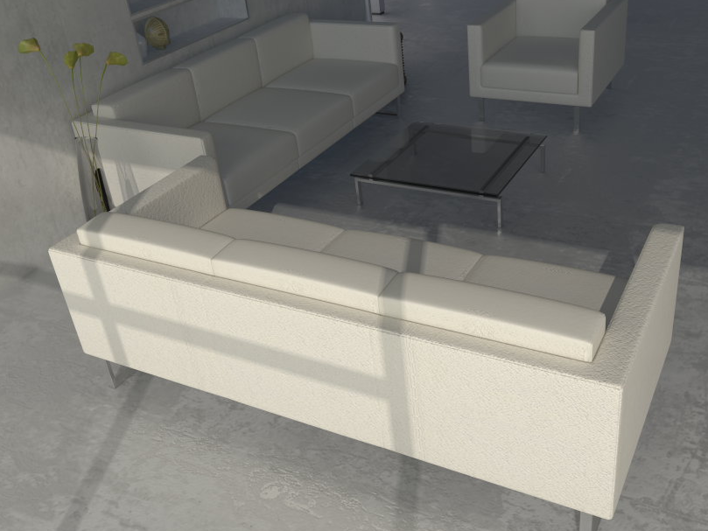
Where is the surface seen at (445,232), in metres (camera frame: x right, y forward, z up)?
(0.43, 3.61, 0.16)

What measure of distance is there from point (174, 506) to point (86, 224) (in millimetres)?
954

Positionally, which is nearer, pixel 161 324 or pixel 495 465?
pixel 495 465

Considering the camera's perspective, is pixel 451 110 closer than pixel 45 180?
No

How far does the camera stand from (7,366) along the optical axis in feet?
10.2

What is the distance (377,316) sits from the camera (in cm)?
208

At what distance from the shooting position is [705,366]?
8.61 feet

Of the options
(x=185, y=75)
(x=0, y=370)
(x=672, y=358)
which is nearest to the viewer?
(x=672, y=358)

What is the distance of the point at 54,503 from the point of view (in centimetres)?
245

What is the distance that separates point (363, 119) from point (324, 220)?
0.93 metres

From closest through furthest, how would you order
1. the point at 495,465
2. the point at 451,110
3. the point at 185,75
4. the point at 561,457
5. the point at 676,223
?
the point at 561,457, the point at 495,465, the point at 676,223, the point at 185,75, the point at 451,110

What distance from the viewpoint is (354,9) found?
5.75 meters

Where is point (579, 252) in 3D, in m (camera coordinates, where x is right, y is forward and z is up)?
(0.98, 3.33, 0.06)

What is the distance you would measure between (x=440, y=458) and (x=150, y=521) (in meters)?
0.89

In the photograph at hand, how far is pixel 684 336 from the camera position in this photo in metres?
2.77

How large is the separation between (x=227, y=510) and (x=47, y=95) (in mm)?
2229

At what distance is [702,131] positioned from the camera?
4265mm

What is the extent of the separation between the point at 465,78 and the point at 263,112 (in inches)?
74.7

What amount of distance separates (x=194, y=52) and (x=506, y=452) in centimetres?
319

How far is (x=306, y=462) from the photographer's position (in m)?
2.47

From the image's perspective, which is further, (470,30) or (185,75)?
(470,30)

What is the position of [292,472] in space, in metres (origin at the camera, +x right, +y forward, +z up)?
(-0.19, 2.44, -0.64)

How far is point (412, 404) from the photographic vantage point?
210cm
